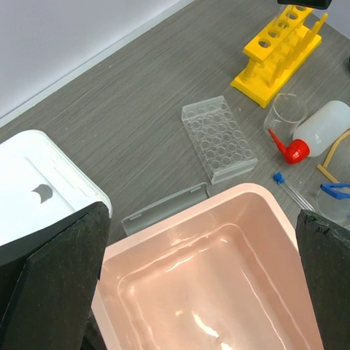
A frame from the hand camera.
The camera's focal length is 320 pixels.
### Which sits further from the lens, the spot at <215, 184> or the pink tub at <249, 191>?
The spot at <215, 184>.

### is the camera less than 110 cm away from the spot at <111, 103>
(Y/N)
Y.

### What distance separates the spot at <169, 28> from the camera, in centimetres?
63 cm.

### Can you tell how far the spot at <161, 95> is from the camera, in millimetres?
568 mm.

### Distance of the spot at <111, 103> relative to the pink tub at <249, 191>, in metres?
0.32 m.

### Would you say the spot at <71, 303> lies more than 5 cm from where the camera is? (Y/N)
Y.

